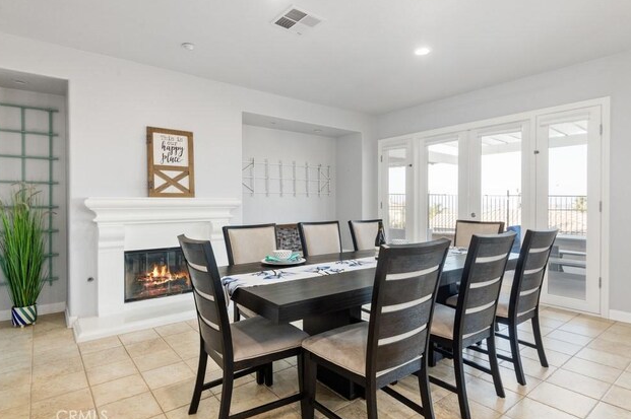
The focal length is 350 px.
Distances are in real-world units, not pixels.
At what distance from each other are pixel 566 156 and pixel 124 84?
483cm

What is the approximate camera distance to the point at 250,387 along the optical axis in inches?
91.2

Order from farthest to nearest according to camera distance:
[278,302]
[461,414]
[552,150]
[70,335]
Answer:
[552,150], [70,335], [461,414], [278,302]

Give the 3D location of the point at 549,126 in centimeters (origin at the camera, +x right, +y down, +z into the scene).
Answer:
(267, -95, 406)

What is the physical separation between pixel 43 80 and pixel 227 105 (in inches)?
71.8

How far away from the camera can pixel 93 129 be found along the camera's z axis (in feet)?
11.4

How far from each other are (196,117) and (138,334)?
242 cm

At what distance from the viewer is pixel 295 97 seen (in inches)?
196

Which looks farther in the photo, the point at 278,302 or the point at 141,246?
the point at 141,246

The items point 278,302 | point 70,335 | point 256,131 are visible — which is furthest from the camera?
point 256,131

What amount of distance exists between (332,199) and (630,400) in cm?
469

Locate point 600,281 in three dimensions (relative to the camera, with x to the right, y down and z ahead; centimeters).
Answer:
(298, 75, 373)

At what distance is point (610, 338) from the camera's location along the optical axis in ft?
10.3

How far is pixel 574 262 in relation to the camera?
12.9 feet

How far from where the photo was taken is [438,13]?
2.79m

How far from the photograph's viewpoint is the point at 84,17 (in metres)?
2.81

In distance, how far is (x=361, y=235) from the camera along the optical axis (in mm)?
3630

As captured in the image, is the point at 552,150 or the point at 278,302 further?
the point at 552,150

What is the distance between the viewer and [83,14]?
2763 millimetres

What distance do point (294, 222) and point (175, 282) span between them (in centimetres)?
225

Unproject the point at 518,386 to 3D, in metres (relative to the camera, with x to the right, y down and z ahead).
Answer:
(1.32, 1.15, 2.32)

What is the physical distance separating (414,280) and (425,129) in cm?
418

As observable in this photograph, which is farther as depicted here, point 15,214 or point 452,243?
point 452,243
